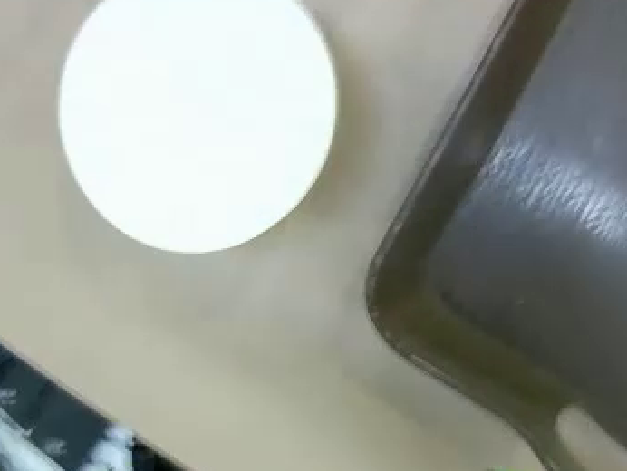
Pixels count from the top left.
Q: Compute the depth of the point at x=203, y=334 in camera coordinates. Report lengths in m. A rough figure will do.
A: 0.31 meters
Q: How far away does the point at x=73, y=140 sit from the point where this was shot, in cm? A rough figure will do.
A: 25 centimeters
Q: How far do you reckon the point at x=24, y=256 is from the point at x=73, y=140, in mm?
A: 105 millimeters
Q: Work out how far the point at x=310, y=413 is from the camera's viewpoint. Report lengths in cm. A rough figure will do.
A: 30 centimeters
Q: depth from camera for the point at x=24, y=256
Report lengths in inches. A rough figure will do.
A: 13 inches
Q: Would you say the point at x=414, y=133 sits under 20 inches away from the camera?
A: yes
